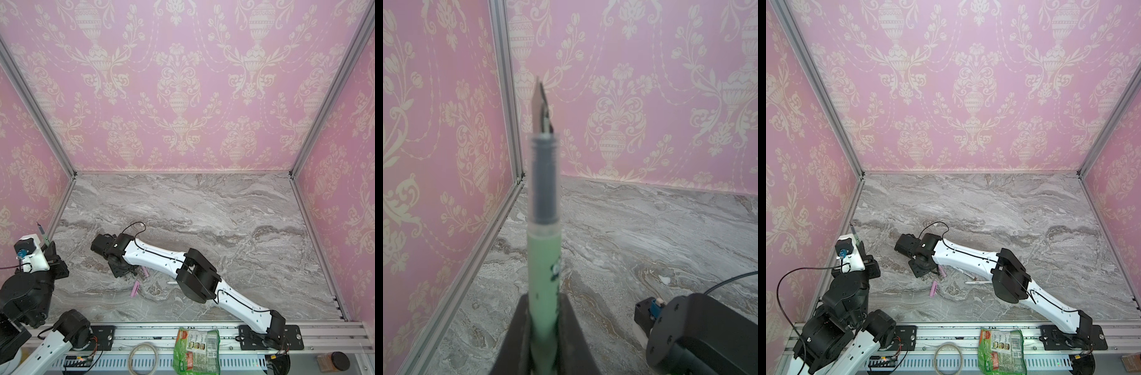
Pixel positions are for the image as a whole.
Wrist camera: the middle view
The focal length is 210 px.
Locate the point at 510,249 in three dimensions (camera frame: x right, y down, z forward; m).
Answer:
(-0.143, 0.136, 0.479)

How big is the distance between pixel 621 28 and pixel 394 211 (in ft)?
1.98

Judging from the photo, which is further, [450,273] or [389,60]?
[450,273]

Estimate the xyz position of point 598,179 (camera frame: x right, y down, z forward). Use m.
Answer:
(0.089, -0.025, 0.722)

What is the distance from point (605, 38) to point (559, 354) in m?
0.62

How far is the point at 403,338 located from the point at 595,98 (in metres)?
0.67

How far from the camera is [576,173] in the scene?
0.76 m

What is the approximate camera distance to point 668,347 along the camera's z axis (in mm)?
165

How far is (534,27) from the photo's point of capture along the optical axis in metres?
0.54

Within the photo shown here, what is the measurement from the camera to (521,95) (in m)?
0.64

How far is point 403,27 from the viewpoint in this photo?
27.6 cm

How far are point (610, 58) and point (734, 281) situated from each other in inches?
21.31

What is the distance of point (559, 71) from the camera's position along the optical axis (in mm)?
590

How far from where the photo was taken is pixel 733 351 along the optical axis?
0.470ft

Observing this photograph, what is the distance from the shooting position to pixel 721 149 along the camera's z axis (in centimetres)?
65.1

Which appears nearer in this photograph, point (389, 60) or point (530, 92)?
point (389, 60)

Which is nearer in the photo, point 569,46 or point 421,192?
point 421,192
